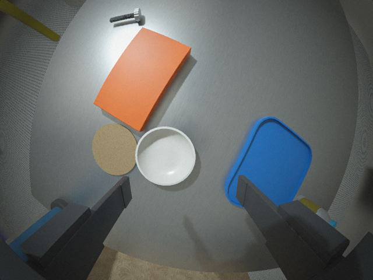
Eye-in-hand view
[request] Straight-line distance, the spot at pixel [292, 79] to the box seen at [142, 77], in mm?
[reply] 305mm
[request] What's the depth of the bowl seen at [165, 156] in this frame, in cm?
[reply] 24.0cm
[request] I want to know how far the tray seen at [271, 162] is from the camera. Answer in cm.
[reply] 25.4cm
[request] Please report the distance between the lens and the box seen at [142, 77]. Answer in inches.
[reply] 8.0in
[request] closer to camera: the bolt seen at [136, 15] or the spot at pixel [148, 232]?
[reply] The bolt seen at [136, 15]
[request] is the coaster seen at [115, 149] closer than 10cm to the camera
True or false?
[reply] False
